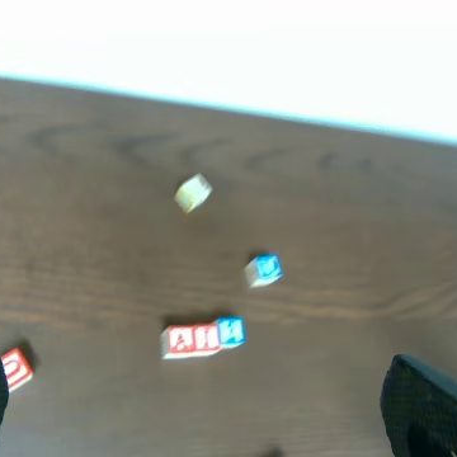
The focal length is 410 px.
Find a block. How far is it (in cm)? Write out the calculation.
Pixel: (194, 189)
Edge pixels: (179, 204), (206, 182)
Apparent span = sqrt((206 - 179)^2 + (204 - 182)^2) = 35 px
Actual span: about 4.6 cm
Distance from the camera = focal length * actual span / apparent span = 410 * 4.6 / 35 = 53.9 cm
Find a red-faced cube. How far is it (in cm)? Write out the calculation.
Pixel: (14, 362)
Edge pixels: (12, 349), (21, 383)
Apparent span = sqrt((21 - 12)^2 + (383 - 349)^2) = 35 px
Actual span: about 3.4 cm
Distance from the camera = focal length * actual span / apparent span = 410 * 3.4 / 35 = 39.8 cm
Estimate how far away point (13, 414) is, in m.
0.407
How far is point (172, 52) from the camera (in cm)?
58.2
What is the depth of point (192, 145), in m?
0.620
